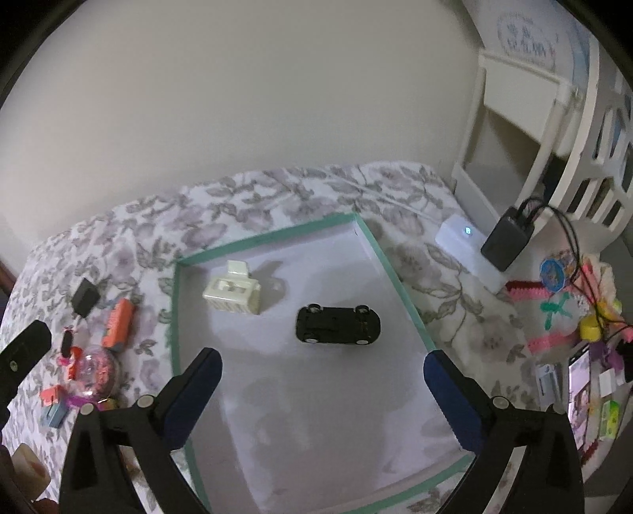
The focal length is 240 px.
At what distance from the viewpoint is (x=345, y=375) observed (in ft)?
0.700

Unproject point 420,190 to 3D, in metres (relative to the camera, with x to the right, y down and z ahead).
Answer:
(0.174, -0.154, 0.381)

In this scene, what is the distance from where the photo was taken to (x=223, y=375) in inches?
8.42

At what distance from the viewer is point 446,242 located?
0.969 ft

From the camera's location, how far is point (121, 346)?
0.727 feet

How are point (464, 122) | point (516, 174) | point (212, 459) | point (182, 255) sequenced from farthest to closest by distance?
point (516, 174) → point (464, 122) → point (182, 255) → point (212, 459)

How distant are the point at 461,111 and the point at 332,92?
0.870ft

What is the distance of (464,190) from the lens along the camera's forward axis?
0.435 metres

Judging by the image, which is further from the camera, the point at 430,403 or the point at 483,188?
the point at 483,188

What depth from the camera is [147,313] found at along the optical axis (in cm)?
25.6

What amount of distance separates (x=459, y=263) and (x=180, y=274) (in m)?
0.359

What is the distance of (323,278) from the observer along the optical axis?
0.277 meters

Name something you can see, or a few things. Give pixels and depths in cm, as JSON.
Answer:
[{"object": "green-rimmed white tray", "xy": [380, 253], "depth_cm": 26.4}, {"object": "black toy car", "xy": [338, 325], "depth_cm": 21.5}, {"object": "black adapter", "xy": [506, 239], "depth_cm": 21.4}, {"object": "white power box", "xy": [465, 245], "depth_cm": 27.2}]

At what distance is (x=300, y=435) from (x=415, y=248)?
25.9 centimetres

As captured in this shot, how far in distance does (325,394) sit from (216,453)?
0.122m

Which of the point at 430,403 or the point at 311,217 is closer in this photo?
the point at 430,403

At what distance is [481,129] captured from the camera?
37.5cm

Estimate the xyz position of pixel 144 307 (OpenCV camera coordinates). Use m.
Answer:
(-0.236, 0.038, 0.262)
